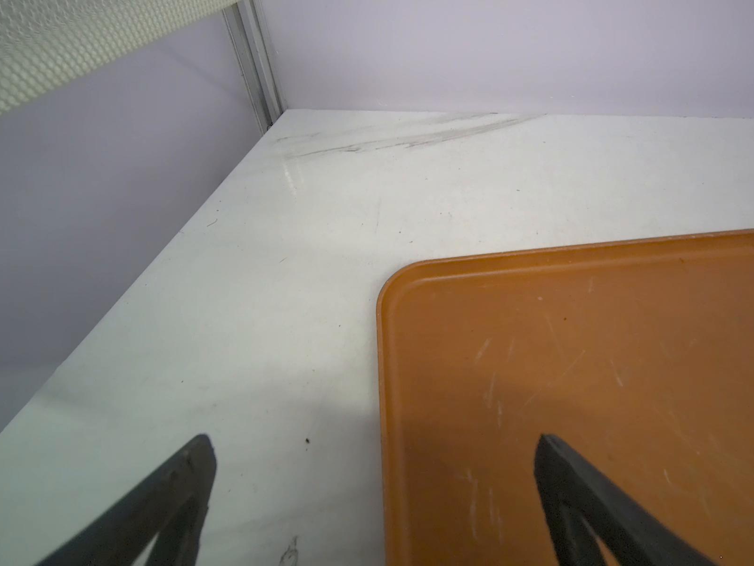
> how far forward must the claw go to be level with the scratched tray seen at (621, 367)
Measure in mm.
About 61 millimetres
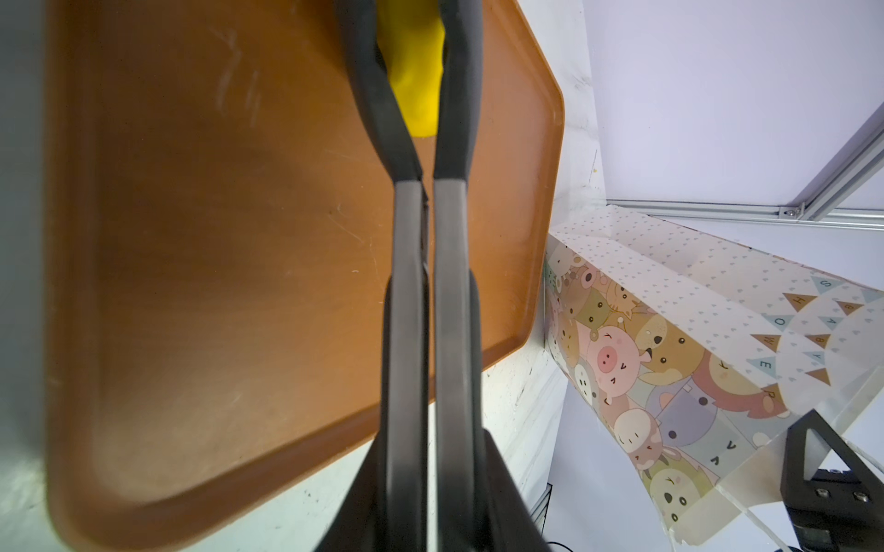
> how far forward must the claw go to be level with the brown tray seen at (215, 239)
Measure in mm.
About 35 millimetres
